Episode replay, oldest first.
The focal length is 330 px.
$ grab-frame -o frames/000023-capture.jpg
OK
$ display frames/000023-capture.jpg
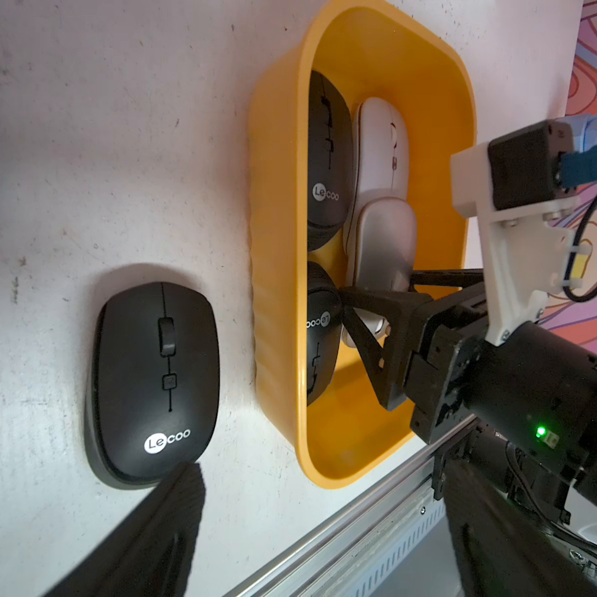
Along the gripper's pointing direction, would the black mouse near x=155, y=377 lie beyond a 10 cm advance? nope
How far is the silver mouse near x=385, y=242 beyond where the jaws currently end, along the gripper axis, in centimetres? 16.8 cm
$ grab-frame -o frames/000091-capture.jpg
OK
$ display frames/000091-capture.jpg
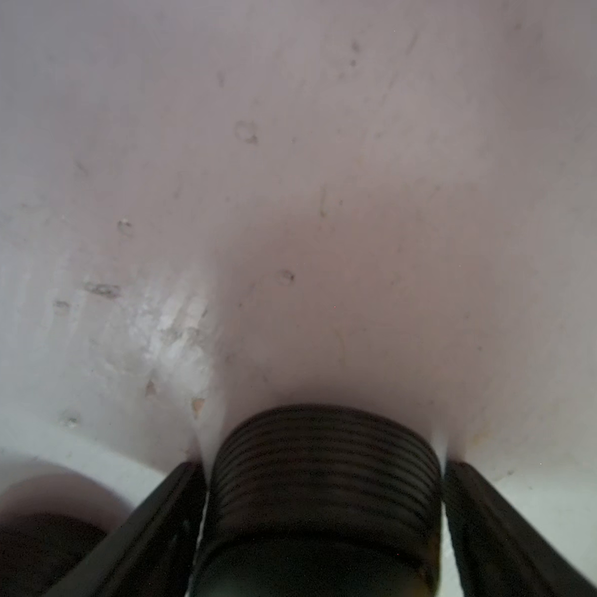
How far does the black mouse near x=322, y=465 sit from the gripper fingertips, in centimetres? 2.2 cm
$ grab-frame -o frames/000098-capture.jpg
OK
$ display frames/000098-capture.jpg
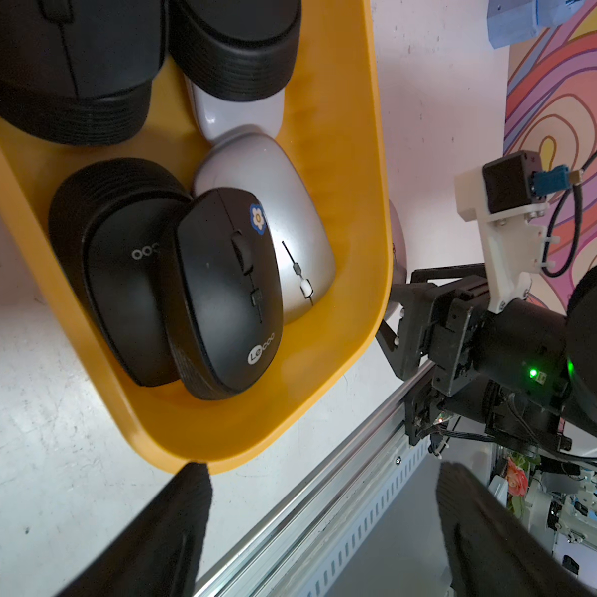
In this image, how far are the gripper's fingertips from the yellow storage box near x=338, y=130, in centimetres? 17.5 cm
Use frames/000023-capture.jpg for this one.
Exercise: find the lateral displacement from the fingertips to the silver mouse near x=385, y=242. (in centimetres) right by 4.7 cm
